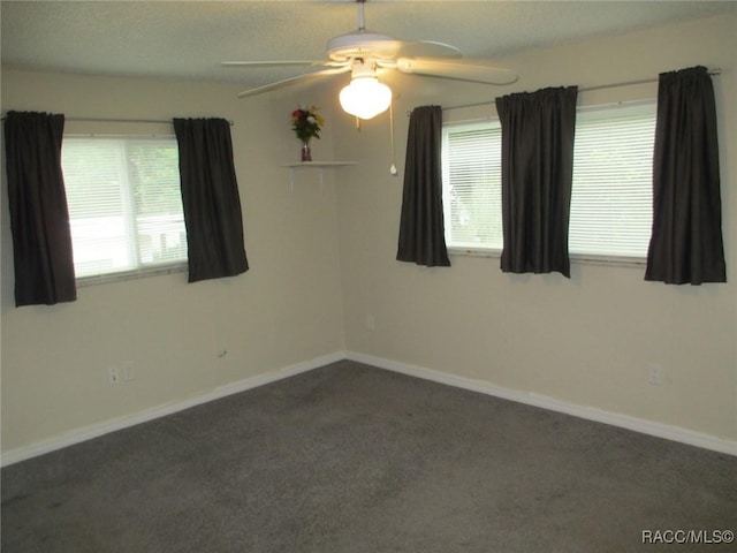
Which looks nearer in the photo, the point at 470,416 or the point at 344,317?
the point at 470,416

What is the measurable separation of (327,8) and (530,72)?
5.61 feet

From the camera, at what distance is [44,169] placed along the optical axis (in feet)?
11.4

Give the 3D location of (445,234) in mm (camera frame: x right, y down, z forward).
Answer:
(584, -321, 4320)

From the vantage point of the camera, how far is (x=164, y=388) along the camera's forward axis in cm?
422

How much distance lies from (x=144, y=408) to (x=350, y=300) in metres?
1.96

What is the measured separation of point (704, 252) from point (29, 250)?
3.94 metres

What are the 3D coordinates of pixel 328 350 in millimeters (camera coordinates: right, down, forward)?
(-368, 687, 5238)

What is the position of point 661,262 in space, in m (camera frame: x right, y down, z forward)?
(1.67, -0.08, 3.23)

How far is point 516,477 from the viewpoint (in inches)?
122

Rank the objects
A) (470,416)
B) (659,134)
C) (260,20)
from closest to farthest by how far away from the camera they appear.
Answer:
(260,20), (659,134), (470,416)

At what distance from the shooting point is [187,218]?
411 cm

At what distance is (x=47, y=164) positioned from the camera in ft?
11.4

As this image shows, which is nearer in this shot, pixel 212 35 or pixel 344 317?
pixel 212 35

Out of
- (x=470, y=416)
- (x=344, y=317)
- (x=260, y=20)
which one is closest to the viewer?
(x=260, y=20)

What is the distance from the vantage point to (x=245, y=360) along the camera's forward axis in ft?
15.3

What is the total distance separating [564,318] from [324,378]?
206 cm

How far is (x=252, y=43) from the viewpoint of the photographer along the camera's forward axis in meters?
3.06

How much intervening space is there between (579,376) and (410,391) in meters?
1.28

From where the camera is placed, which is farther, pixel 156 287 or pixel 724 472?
pixel 156 287

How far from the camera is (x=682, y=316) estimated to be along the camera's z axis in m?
3.32

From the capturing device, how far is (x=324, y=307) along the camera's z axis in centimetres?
516

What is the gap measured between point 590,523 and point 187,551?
1.89 meters
